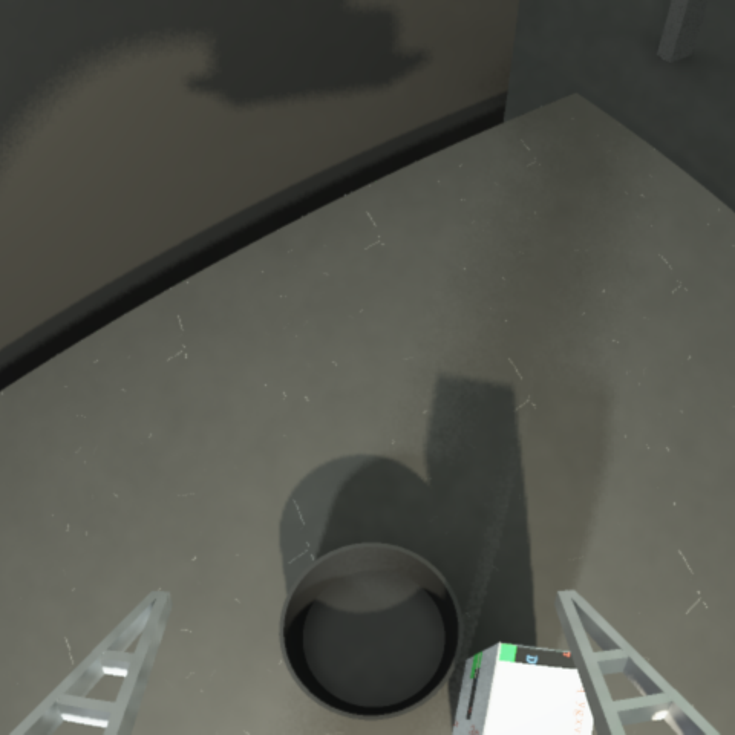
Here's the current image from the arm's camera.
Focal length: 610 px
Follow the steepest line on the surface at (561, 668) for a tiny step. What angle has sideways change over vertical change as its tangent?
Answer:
90 deg
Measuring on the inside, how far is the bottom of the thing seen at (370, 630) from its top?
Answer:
5 centimetres
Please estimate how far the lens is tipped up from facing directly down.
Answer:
31 deg
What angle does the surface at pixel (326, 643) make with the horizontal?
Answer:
0 deg
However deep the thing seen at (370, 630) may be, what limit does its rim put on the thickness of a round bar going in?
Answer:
11 centimetres
